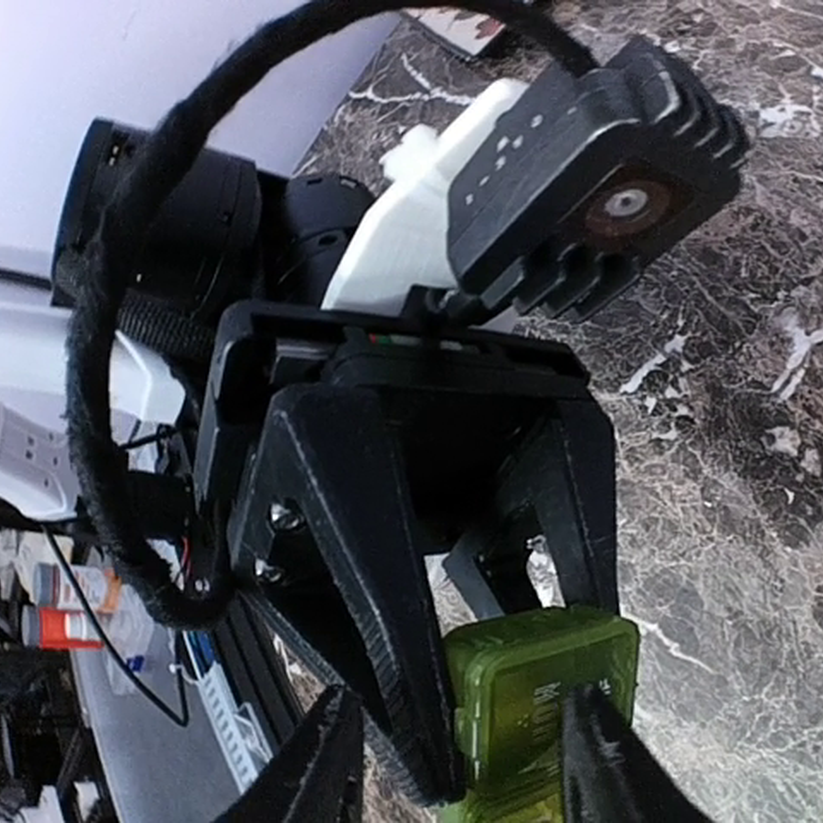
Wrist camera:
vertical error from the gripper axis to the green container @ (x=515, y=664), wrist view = up 1 cm
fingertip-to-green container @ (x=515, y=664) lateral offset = right 1 cm
